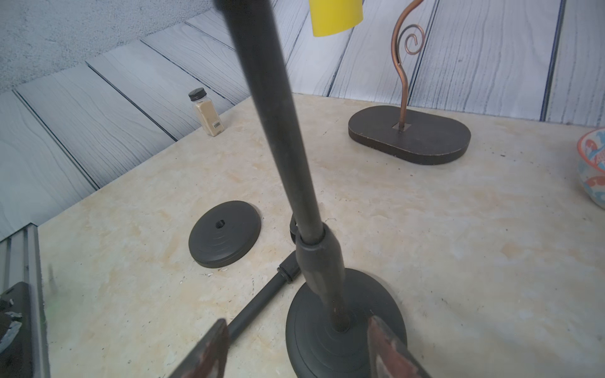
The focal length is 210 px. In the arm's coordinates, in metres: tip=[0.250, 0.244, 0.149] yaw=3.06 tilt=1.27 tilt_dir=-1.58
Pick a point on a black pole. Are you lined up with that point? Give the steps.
Black pole: pixel (281, 130)
Spot straight below the gripper: (328, 370)
Error right in the picture ≈ 0.009 m (measured in the arm's xy plane; from this camera angle, the point appears left of the landing spot)
Error up in the picture ≈ 0.029 m
Picture right, in the arm's axes = (cos(yaw), sin(yaw)) = (cos(3.06), sin(3.06)) = (-0.997, 0.082)
Picture up, in the arm's axes = (-sin(yaw), cos(yaw)) = (-0.082, -0.997)
Move = error right · picture right + error up · picture up = 0.009 · (-0.997, 0.082) + 0.029 · (-0.082, -0.997) = (-0.011, -0.028) m
New position = tip + move = (0.250, 0.244) + (-0.011, -0.028) = (0.239, 0.216) m
Distance to move = √((-0.011)² + (-0.028)²) = 0.030 m
Lined up (within 0.02 m)? 0.030 ≥ 0.02, so no
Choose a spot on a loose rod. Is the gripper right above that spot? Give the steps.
Loose rod: pixel (261, 301)
Spot straight below the gripper: (328, 370)
Error right in the picture ≈ -0.071 m
Error up in the picture ≈ 0.062 m
Picture right, in the arm's axes = (cos(yaw), sin(yaw)) = (cos(3.06), sin(3.06)) = (-0.997, 0.082)
Picture up, in the arm's axes = (-sin(yaw), cos(yaw)) = (-0.082, -0.997)
Move = error right · picture right + error up · picture up = -0.071 · (-0.997, 0.082) + 0.062 · (-0.082, -0.997) = (0.066, -0.068) m
New position = tip + move = (0.250, 0.244) + (0.066, -0.068) = (0.316, 0.176) m
Distance to move = √(0.066² + (-0.068)²) = 0.095 m
Lined up (within 0.02 m)? 0.095 ≥ 0.02, so no
